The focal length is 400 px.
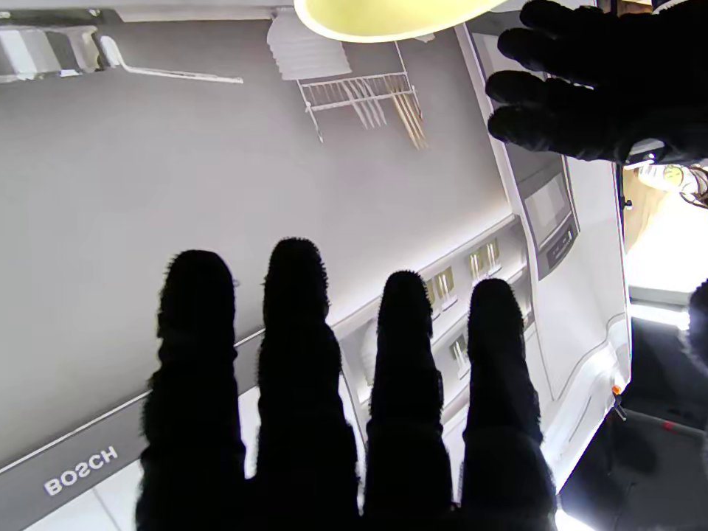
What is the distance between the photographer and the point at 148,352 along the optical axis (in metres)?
0.396

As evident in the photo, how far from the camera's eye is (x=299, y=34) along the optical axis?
1.617ft

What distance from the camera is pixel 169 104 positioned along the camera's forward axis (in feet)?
1.349

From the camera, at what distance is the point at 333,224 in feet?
1.701

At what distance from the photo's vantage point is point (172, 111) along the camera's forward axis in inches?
16.25

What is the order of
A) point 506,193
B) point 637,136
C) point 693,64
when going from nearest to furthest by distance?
1. point 637,136
2. point 693,64
3. point 506,193

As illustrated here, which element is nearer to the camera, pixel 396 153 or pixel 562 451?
pixel 396 153

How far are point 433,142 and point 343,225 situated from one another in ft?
0.794

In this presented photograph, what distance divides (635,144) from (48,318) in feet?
1.433

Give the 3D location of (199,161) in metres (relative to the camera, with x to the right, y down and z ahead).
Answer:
(-0.160, -0.108, 0.425)

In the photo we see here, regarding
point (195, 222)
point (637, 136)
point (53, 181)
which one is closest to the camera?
point (637, 136)

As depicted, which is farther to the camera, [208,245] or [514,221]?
[514,221]

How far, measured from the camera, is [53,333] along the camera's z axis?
1.168 feet

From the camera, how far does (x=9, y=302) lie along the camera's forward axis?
1.116ft

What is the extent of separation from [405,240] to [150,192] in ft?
1.128

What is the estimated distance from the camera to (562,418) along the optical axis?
0.989 metres

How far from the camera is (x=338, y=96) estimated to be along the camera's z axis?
52.4 centimetres

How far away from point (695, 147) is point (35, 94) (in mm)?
470

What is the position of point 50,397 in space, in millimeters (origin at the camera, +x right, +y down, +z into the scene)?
(-259, 112, 353)

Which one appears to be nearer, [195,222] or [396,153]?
[195,222]

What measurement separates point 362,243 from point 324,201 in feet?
0.263

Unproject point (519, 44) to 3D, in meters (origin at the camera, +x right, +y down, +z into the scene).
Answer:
(0.103, -0.138, 0.245)

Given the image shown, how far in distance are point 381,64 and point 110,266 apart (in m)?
0.440
